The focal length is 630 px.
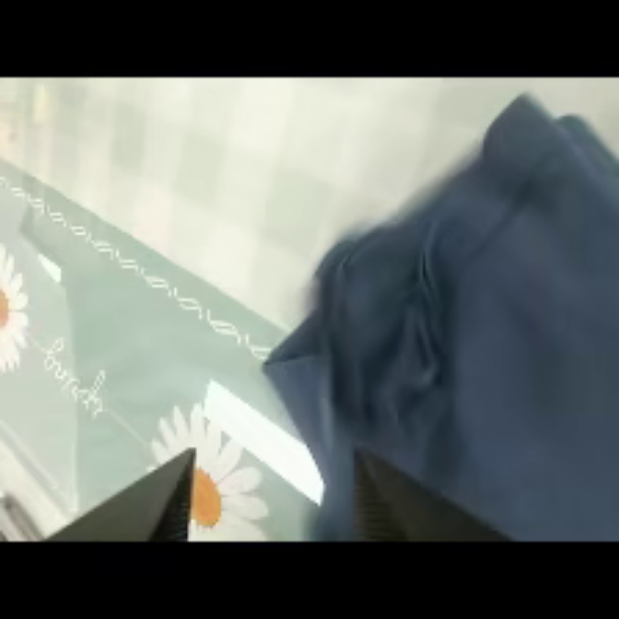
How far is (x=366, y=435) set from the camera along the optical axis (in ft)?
1.08

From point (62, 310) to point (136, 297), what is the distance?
0.12 meters

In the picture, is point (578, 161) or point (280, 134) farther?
point (280, 134)

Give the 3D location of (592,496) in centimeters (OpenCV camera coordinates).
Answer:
(13.4, 6.3, 26.3)

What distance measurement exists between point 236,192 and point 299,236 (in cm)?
5.7

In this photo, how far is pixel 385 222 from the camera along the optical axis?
298 mm

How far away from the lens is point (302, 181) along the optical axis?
0.33 meters

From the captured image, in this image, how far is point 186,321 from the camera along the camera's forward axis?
1.378 ft

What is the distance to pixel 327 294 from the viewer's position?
0.33m

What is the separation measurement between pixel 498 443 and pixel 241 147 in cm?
21.1

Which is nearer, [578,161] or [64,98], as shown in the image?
[578,161]

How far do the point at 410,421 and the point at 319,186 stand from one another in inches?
5.02

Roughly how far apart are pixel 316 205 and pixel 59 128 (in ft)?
0.96

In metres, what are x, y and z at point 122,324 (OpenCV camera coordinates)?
(-0.110, -0.015, 0.479)

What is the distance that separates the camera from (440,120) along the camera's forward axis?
27.1cm

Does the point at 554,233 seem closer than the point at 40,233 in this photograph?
Yes

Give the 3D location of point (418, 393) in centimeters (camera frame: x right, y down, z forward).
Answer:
(7.3, 2.4, 31.0)

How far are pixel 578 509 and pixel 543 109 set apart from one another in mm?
165

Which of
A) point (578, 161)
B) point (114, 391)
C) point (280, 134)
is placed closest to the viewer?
point (578, 161)

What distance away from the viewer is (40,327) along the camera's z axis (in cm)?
58.9

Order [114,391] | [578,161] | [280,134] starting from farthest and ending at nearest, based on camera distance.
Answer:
[114,391], [280,134], [578,161]

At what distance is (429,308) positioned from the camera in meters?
0.30

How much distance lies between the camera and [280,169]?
342mm
